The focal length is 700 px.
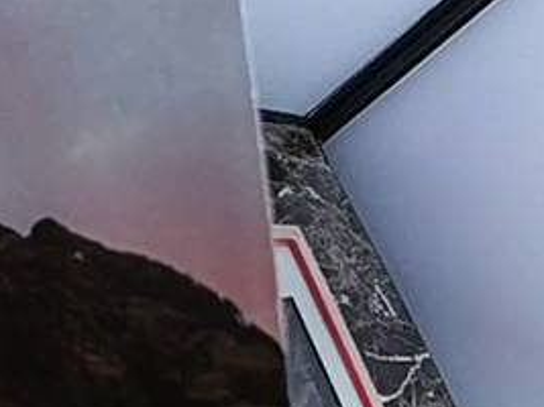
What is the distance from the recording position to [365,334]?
66.1cm

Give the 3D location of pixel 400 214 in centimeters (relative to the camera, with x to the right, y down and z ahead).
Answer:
(15.6, 1.3, 84.1)

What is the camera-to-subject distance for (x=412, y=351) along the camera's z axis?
70.6cm

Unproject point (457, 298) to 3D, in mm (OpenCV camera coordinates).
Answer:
(216, 107, 789)

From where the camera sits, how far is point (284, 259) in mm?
630

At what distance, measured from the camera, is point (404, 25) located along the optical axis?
79.2cm

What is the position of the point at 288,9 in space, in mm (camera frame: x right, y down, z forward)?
(17, -188, 660)

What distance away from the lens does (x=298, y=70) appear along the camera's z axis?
77.1cm

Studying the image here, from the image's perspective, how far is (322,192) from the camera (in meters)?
0.76

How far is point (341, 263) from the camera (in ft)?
2.30

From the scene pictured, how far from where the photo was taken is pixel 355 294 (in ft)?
2.26

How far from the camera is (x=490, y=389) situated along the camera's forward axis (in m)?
0.76
